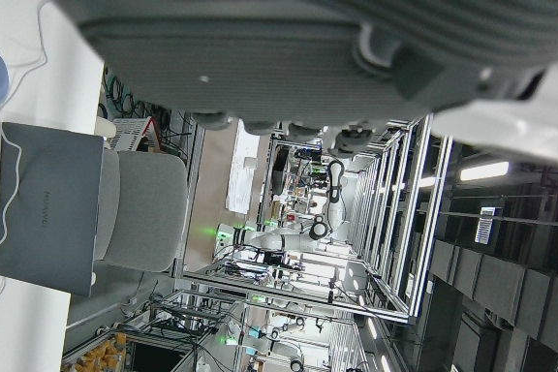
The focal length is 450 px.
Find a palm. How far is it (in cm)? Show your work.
Pixel: (319, 49)
Edge pixels: (106, 63), (553, 63)
Size in pixels = 553 - 106 = 447 px
Real size ≈ 9.1 cm
Distance from the camera = focal length * real size / size in pixels = 450 * 9.1 / 447 = 9.2 cm
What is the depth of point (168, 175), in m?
1.239
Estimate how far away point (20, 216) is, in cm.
88.4
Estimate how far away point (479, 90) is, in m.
0.089
